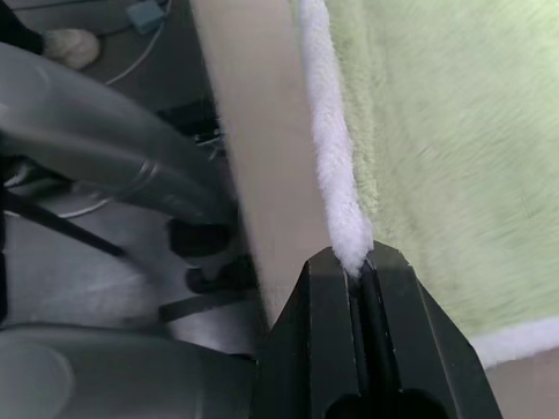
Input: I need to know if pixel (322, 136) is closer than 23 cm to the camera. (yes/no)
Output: yes
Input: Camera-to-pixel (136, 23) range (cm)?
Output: about 124.4 cm
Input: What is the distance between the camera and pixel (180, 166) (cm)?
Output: about 57.4 cm
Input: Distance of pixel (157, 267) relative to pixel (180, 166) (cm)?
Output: about 46.4 cm
